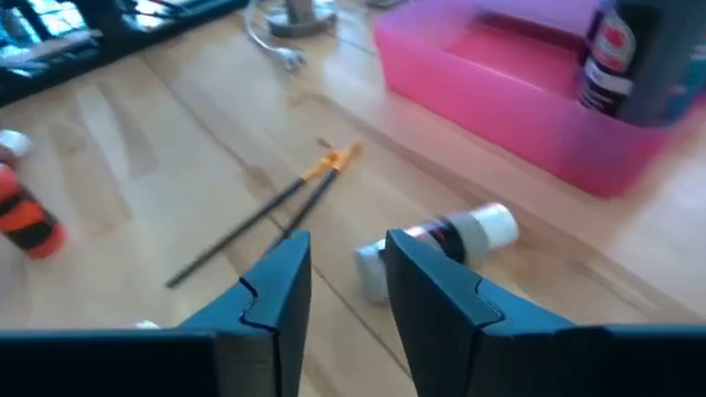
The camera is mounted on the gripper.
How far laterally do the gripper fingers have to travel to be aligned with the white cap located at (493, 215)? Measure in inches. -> Taken left-right from the claw, the white cap located at (493, 215) is located 3.8 inches right.
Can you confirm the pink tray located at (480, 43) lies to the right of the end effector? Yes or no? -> yes
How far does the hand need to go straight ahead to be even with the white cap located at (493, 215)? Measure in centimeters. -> Looking down the gripper's axis, the fingertips are behind the white cap located at (493, 215) by 12.4 centimeters.
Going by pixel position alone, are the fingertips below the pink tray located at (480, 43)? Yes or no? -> Yes.
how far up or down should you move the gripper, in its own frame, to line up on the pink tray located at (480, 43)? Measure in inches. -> In the end effector's frame, the vertical correction needed to align with the pink tray located at (480, 43) is 1.9 inches up.
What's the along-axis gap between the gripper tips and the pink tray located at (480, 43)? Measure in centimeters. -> The forward distance from the fingertips along the gripper's pointing direction to the pink tray located at (480, 43) is 37.5 centimeters.
